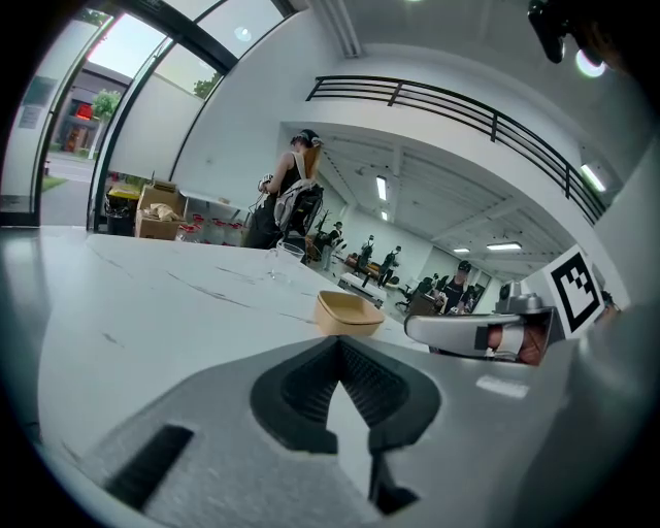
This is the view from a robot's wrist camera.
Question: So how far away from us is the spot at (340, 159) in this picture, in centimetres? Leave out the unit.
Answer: 346.1

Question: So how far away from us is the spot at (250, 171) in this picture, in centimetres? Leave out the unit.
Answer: 225.5

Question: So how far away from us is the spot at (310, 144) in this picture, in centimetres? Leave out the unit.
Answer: 106.1

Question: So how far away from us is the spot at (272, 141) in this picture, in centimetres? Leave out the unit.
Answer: 229.3

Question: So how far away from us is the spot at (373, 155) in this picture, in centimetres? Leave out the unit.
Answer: 268.5

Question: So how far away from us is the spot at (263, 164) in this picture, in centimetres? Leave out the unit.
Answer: 239.3

